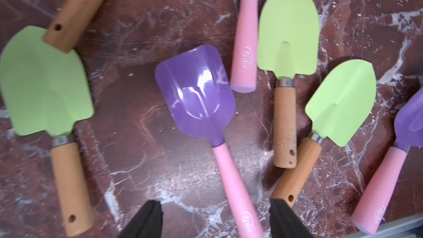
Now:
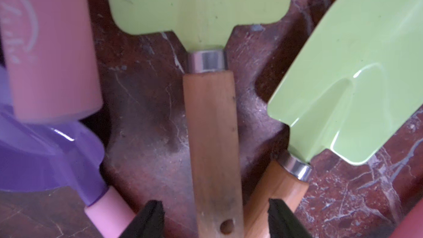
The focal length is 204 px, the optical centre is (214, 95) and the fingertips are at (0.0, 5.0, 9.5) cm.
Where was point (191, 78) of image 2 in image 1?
[280, 88]
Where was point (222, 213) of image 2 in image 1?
[290, 145]
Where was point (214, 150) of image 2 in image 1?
[288, 116]
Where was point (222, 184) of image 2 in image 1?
[291, 131]
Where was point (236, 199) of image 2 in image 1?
[295, 142]
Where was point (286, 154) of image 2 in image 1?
[311, 133]
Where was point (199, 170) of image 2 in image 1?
[281, 123]
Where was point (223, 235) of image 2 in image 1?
[291, 155]
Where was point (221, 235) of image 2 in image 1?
[290, 155]
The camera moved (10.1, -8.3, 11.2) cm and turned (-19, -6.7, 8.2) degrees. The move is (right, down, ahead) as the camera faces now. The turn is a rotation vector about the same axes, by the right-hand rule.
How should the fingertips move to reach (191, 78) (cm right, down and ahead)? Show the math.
Same point in image 1: (280, 88)
Lens distortion: small
Without the rotation = (280, 88) rotated by (19, 6.7, -8.2) degrees = (307, 2)
Shift in x = 307 - 191 = 116 px
Pixels from centre = 307 - 214 = 93 px
Depth = (focal length * move right - pixels from centre * move ahead) / shift = (204 * 10.1 - 93 * 11.2) / 116 = (2060.4 - 1041.6) / 116 = 1018.8 / 116 = 8.8 cm
Right of the camera = (x - centre x) * depth / focal length = (191 - 214) * 8.8 / 204 = -1.0 cm
Down from the camera = (y - centre y) * depth / focal length = (78 - 95) * 8.8 / 204 = -0.7 cm
Offset = (right, down, depth) - fingertips = (-1.0, -0.7, 8.8) - (0.0, 5.0, 9.5) = (-1.0, -5.7, -0.7) cm
Between the fingers? no
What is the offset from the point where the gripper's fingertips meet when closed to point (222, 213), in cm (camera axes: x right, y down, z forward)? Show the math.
Same point in image 1: (290, 145)
Lens distortion: small
Without the rotation = (290, 145) rotated by (19, 6.7, -8.2) degrees = (319, 64)
Shift in y = 64 - 213 = -149 px
Pixels from centre = 64 - 95 = -31 px
Depth = (focal length * move down - pixels from centre * move ahead) / shift = (204 * (-8.3) - (-31) * 11.2) / (-149) = (-1693.2 - (-347.2)) / (-149) = -1346 / (-149) = 9.0 cm
Right of the camera ≈ 0.3 cm
Down from the camera ≈ 4.9 cm
Offset = (right, down, depth) - fingertips = (0.3, 4.9, 9.0) - (0.0, 5.0, 9.5) = (0.3, -0.1, -0.5) cm
Between the fingers? yes
